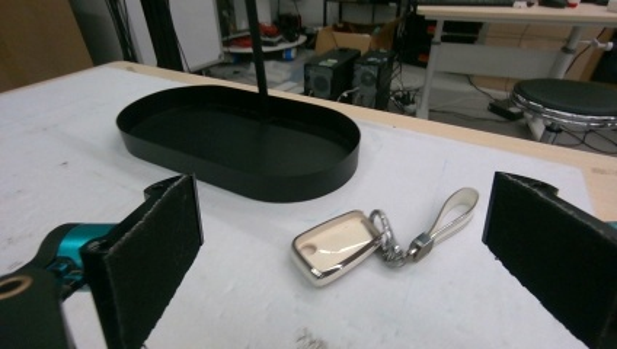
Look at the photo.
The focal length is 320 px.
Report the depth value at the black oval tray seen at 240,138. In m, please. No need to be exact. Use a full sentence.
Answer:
Along the camera's viewing axis, the black oval tray seen at 240,138 is 0.38 meters out.
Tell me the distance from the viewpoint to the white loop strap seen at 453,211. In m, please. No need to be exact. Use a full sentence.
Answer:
Looking through the camera, the white loop strap seen at 453,211 is about 0.27 meters away.
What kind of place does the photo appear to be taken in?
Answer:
It appears to be a cluttered workshop or lab, with equipment and cables on the floor in the background.
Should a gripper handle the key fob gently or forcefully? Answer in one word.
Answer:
Gently
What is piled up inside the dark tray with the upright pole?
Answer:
Nothing is piled up in it; the tray is empty.
